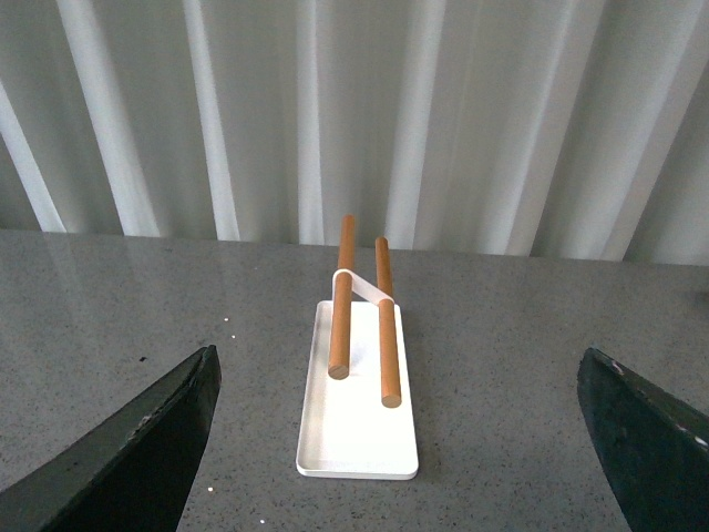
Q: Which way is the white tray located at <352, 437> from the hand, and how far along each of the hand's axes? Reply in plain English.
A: 0.010 m to the left, 0.269 m down and 0.202 m forward, relative to the hand.
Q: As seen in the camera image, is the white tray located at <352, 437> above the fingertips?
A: No.
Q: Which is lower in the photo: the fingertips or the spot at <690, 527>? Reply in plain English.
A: In the photo, the spot at <690, 527> appears lower than the fingertips.
